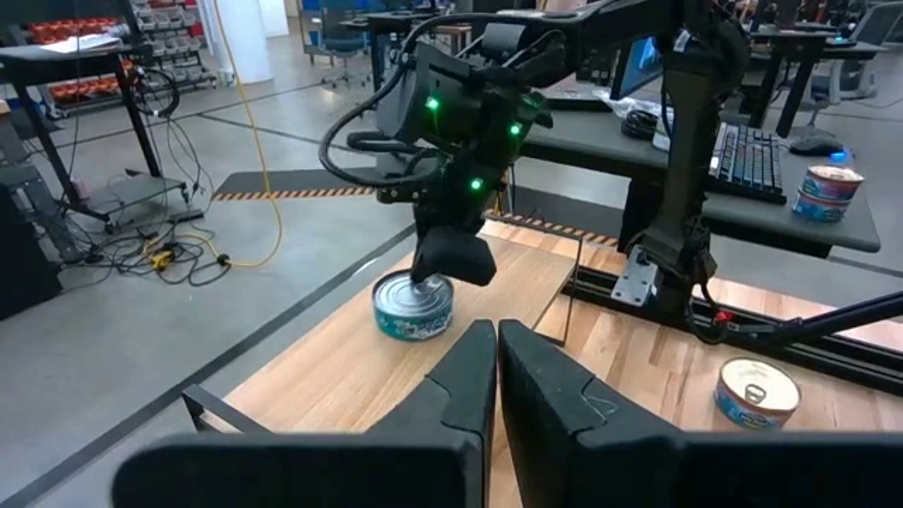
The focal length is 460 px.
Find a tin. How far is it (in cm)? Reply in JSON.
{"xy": [412, 305], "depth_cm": 45.6}
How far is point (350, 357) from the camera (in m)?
0.44
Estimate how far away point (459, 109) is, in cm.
36.6
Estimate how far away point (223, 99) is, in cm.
534.5
